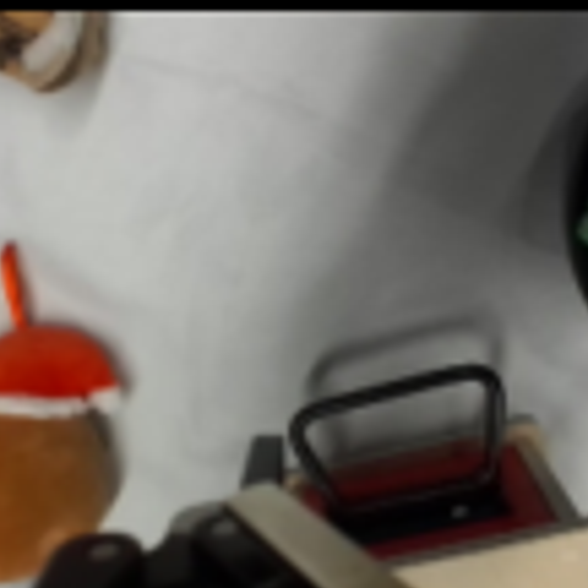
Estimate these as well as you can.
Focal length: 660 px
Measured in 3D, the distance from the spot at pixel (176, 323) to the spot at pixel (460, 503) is 17.3 cm.
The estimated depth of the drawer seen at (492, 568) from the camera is 26.0 cm.
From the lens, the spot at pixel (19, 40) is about 27.9 cm away.
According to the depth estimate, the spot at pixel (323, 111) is 32.9 cm from the camera.
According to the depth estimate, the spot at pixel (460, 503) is 30.0 cm from the camera.
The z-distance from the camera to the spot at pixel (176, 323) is 35.8 cm.
